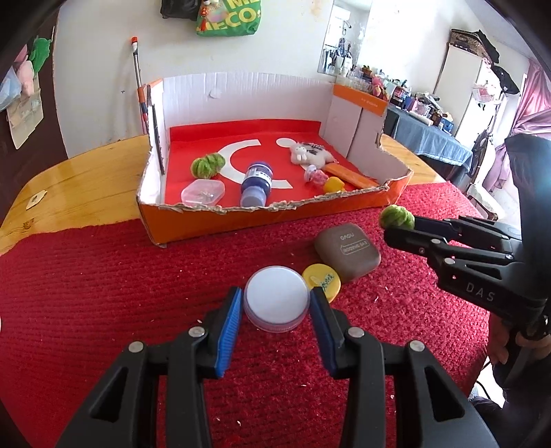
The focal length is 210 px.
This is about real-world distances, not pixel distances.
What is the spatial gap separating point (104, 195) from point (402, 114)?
1.189 meters

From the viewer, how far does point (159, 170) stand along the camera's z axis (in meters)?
0.212

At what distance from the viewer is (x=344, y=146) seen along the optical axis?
303 millimetres

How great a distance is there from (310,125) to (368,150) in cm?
12.2

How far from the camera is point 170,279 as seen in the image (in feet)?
0.450

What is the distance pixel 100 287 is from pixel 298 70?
1.438 meters

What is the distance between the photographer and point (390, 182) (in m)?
0.171

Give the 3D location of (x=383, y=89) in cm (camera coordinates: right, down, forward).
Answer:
(70.3, -98.9, 99.7)

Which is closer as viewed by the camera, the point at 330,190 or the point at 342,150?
the point at 330,190

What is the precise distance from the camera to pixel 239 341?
0.119m

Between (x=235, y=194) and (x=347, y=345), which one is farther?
(x=235, y=194)

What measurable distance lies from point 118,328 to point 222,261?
0.095 metres

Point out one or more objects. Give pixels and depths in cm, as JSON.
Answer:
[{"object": "round white-lidded jar", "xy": [276, 310], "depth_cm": 11.1}, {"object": "orange bar", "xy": [348, 176], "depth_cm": 23.8}, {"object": "plush rabbit", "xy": [310, 153], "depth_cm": 26.1}, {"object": "orange cardboard box", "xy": [262, 221], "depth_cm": 17.4}, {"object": "blue bottle", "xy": [257, 183], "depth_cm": 17.7}, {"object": "brown eye-shadow case", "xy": [348, 250], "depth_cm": 15.6}]

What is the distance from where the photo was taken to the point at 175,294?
0.430ft

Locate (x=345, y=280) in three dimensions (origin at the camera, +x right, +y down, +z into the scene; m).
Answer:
(0.051, 0.030, 0.150)

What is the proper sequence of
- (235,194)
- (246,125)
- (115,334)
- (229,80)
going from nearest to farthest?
(115,334), (235,194), (229,80), (246,125)

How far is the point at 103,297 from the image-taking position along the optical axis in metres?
0.115

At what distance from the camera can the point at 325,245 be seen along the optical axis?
16.2 cm
